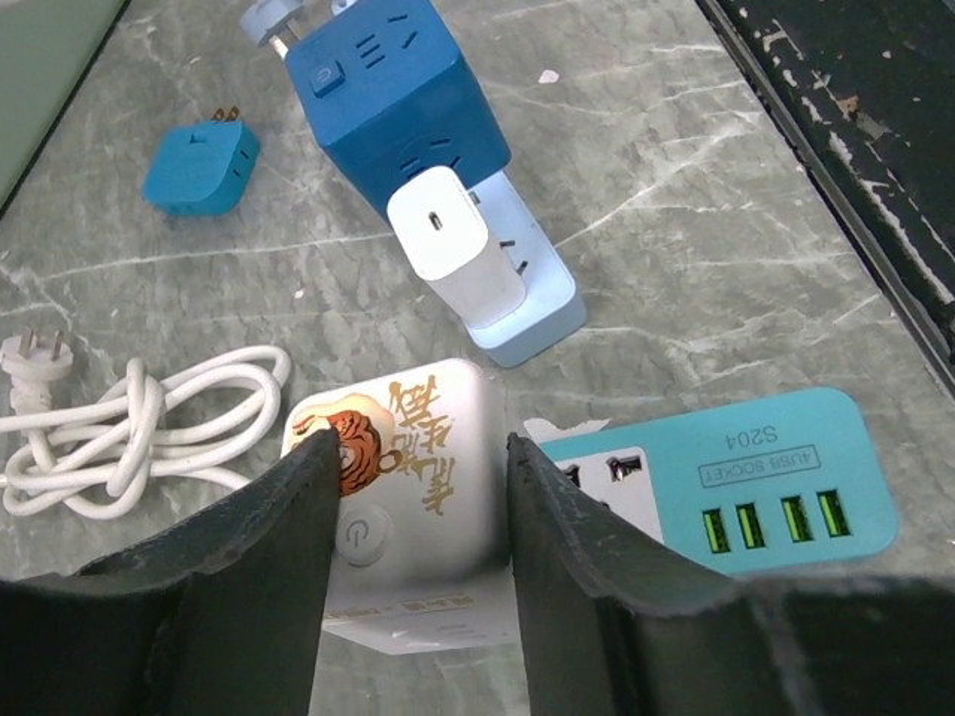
Query: Told to pick the object farther left in the photo, which should the robot choose: the white plug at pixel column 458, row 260 or the light blue power strip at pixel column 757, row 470?
Result: The white plug
Query: Which side of the blue socket block at pixel column 402, row 120, left or right in the image, would need padding to protect it from a sideways knock against the light blue power strip?
Result: Right
Query: Cropping away the upper part of the picture bit by bit, which of the light blue power strip or the white plug is the last to remain?
Result: The light blue power strip
